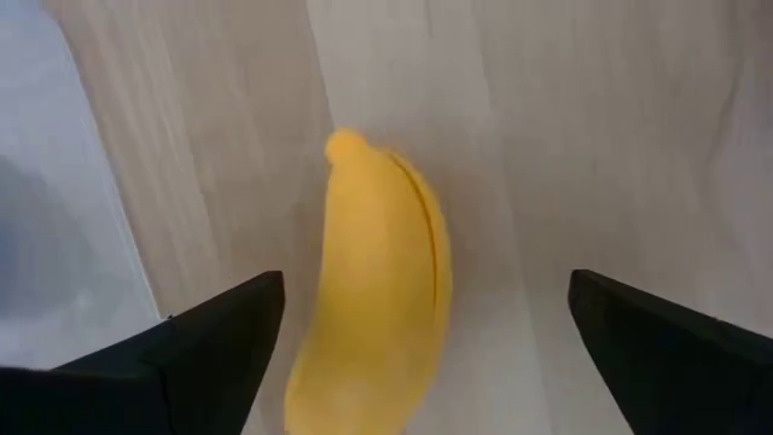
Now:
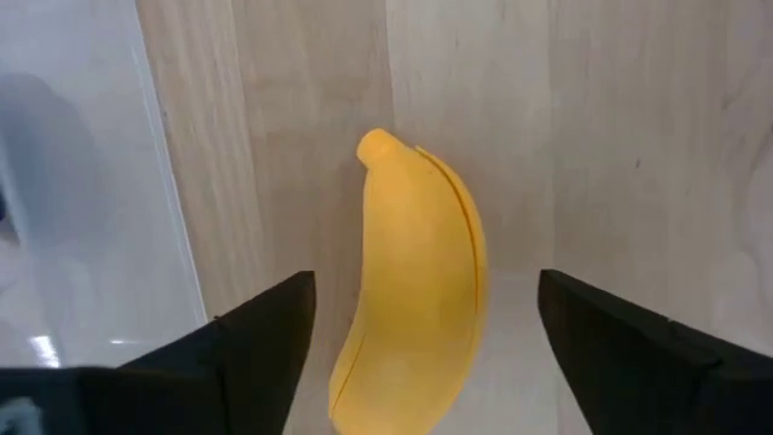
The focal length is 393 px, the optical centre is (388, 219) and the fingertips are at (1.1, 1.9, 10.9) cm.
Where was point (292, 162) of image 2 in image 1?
[246, 206]
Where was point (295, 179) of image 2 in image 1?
[250, 224]
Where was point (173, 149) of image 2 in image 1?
[128, 205]
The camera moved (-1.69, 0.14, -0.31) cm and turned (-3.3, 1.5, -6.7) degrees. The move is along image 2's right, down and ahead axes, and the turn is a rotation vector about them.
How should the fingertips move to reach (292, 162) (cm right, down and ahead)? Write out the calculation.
Match in image 1: (246, 206)
Lens distortion: small
Without the rotation = (246, 206) rotated by (3.3, -1.5, 6.7) degrees = (237, 166)
Shift in x = 237 - 292 = -55 px
Pixels from centre = 237 - 388 = -151 px
Depth = (focal length × move right - pixels from centre × move ahead) / shift = (393 × (-1.69) - (-151) × (-0.31)) / (-55) = (-664.17 - 46.81) / (-55) = -710.98 / (-55) = 12.9 cm
Right of the camera = (x - centre x) × depth / focal length = (292 - 388) × 12.9 / 393 = -3.2 cm
Down from the camera = (y - centre y) × depth / focal length = (162 - 219) × 12.9 / 393 = -1.9 cm
From the fingertips = (right, down, depth) - fingertips = (-3.2, -1.9, 12.9) - (1.1, 1.9, 10.9) = (-4.3, -3.8, 2.0) cm
Between the fingers? no
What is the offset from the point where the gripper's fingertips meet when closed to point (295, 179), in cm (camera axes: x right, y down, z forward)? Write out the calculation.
Match in image 1: (250, 224)
Lens distortion: small
Without the rotation = (250, 224) rotated by (3.3, -1.5, 6.7) degrees = (240, 184)
Shift in x = 240 - 295 = -55 px
Pixels from centre = 240 - 388 = -148 px
Depth = (focal length × move right - pixels from centre × move ahead) / shift = (393 × (-1.69) - (-148) × (-0.31)) / (-55) = (-664.17 - 45.88) / (-55) = -710.05 / (-55) = 12.9 cm
Right of the camera = (x - centre x) × depth / focal length = (295 - 388) × 12.9 / 393 = -3.1 cm
Down from the camera = (y - centre y) × depth / focal length = (179 - 219) × 12.9 / 393 = -1.3 cm
From the fingertips = (right, down, depth) - fingertips = (-3.1, -1.3, 12.9) - (1.1, 1.9, 10.9) = (-4.2, -3.2, 2.0) cm
Between the fingers? no
